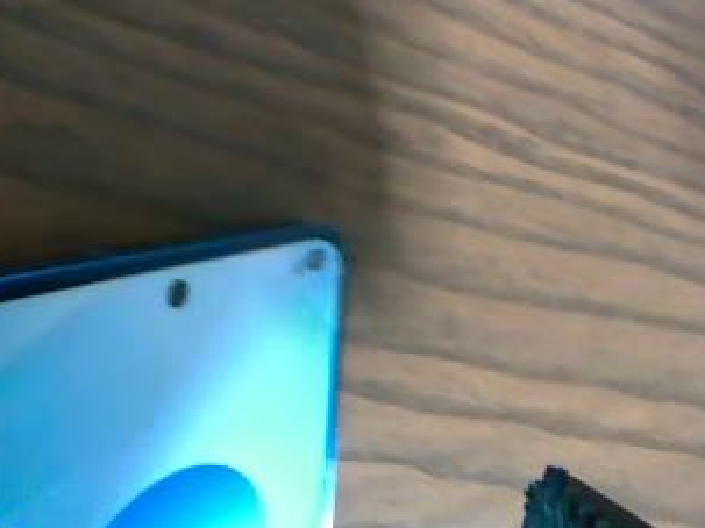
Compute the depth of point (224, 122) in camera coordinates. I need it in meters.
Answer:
0.105
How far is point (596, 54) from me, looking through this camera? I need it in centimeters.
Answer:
15.2
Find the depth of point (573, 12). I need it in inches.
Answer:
5.7
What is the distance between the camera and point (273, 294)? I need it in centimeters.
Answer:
9.6
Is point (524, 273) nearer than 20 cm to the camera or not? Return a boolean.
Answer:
true
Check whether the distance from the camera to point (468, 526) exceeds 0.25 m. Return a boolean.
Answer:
false
